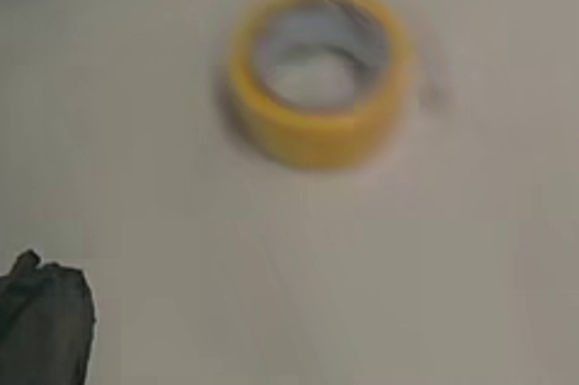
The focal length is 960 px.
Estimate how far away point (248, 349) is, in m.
0.209
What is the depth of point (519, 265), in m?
0.222
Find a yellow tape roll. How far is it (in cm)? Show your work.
Location: (313, 18)
Edges: (228, 77), (413, 77)
Size in the image = 413 − 228 = 185 px
True size ≈ 4.5 cm
Depth = focal length × true size ÷ size in the image = 960 × 4.5 ÷ 185 = 23.4 cm
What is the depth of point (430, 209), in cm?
23.0
